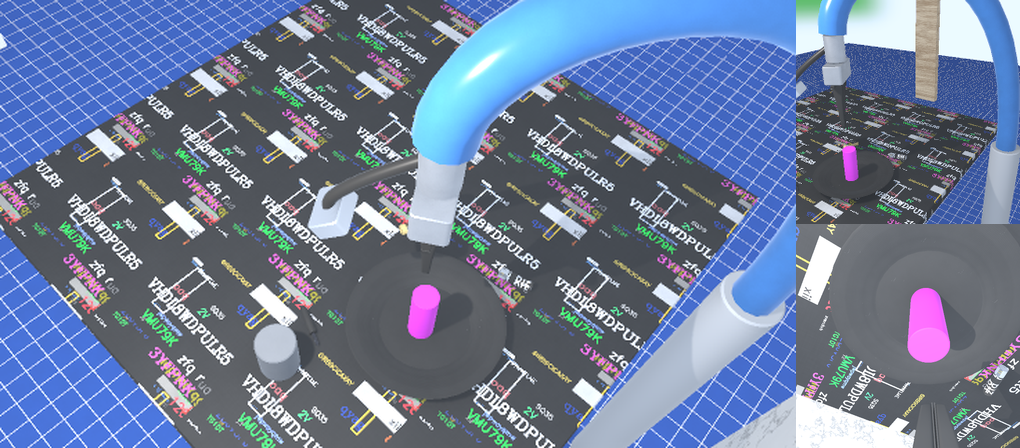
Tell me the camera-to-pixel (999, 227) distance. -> Its depth is about 0.197 m.
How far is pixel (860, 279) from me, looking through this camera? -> 0.238 m or so.
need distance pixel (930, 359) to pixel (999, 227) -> About 0.134 m apart.
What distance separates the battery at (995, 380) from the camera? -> The camera is 0.304 m from the battery at (995, 380).
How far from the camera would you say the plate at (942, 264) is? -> About 0.232 m from the camera.
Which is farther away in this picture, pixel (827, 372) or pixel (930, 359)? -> That would be pixel (827, 372).
